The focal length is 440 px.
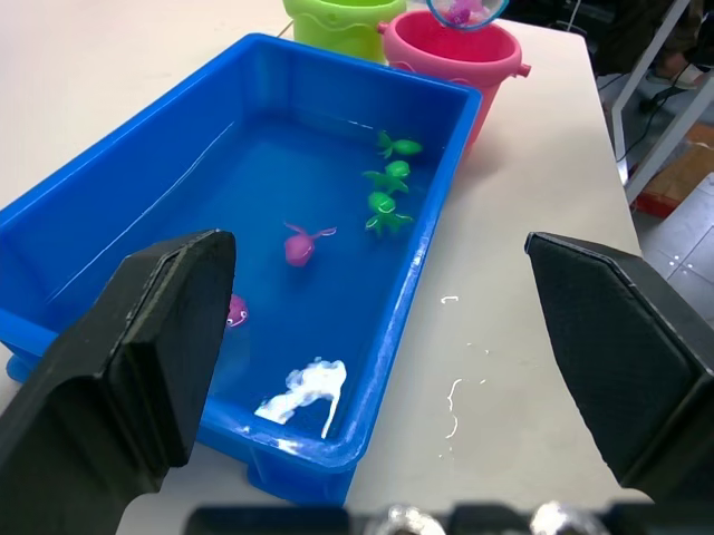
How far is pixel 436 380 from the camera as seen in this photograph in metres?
0.250

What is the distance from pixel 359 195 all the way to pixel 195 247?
0.263 meters

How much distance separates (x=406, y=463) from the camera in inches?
8.72

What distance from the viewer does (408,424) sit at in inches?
9.18

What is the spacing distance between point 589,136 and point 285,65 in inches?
12.62

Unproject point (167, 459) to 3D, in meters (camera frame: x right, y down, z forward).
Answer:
(-0.030, 0.031, 0.069)

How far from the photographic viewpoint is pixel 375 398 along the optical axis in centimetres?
16.8

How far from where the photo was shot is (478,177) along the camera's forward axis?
14.95 inches

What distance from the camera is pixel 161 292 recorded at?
2.55 inches

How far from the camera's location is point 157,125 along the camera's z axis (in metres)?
0.270

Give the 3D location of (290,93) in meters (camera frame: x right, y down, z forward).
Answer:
(-0.055, -0.146, 0.371)

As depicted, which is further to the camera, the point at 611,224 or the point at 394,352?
the point at 611,224

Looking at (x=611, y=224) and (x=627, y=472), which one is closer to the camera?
(x=627, y=472)

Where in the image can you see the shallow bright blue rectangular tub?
[79,223]

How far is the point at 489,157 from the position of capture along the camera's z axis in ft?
1.326

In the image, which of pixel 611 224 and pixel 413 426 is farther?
pixel 611 224
